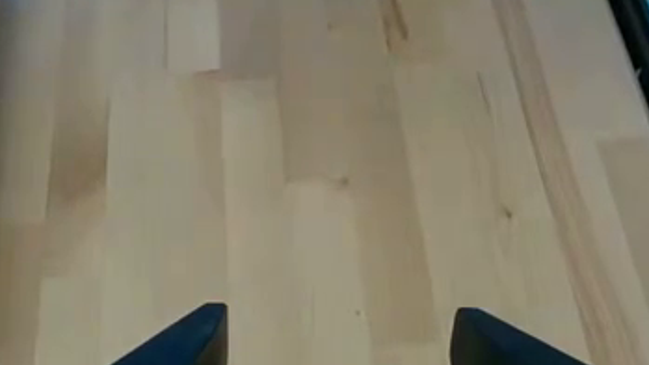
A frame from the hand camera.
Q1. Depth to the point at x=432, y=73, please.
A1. 0.502m

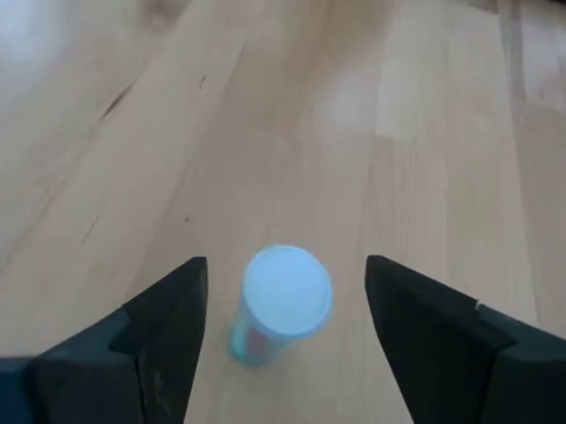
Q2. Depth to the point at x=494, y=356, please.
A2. 0.064m

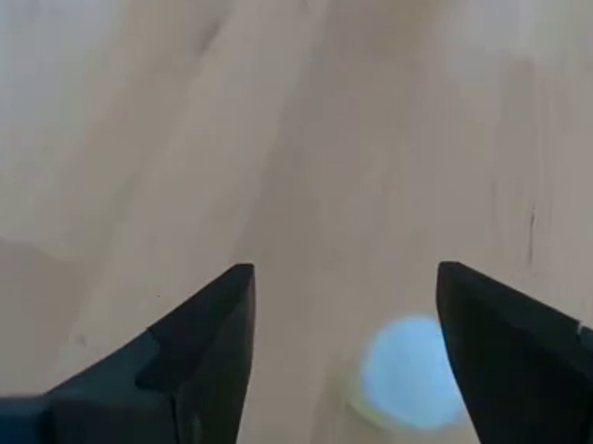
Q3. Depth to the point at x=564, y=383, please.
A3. 0.068m

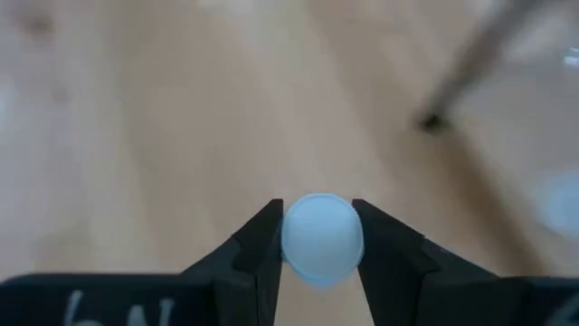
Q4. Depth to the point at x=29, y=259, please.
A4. 0.227m

